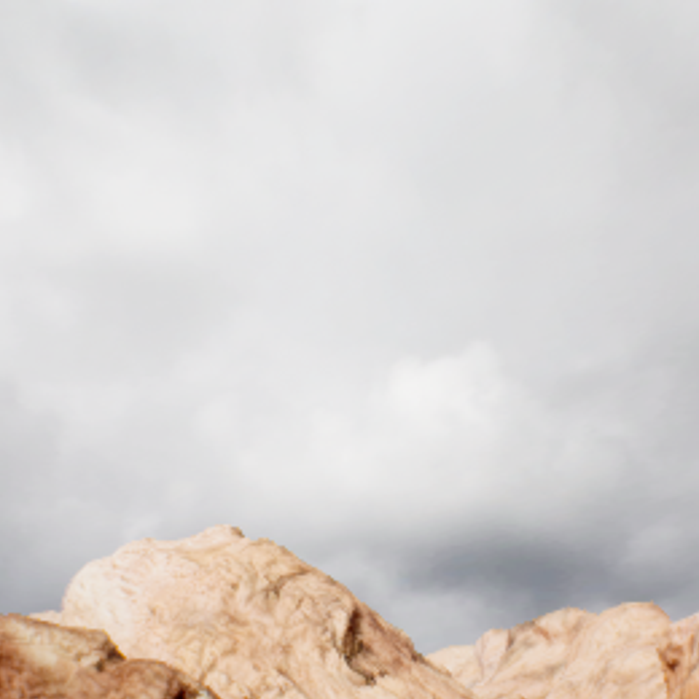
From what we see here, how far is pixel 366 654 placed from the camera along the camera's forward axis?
29.8m

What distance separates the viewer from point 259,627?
29.8m

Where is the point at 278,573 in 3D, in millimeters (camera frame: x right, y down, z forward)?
(-2548, 8613, 31587)

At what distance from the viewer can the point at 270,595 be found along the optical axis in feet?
101

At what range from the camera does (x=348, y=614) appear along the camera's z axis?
3093cm

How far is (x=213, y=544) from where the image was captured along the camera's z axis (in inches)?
1504

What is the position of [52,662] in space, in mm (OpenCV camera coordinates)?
(-7594, 8272, 22078)

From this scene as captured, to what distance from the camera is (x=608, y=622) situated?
69.8 meters

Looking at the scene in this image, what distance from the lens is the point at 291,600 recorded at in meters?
30.7

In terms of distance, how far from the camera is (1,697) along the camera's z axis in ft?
69.6

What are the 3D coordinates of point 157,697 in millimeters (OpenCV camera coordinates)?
(-4929, 9212, 21882)

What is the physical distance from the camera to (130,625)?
31.8 m
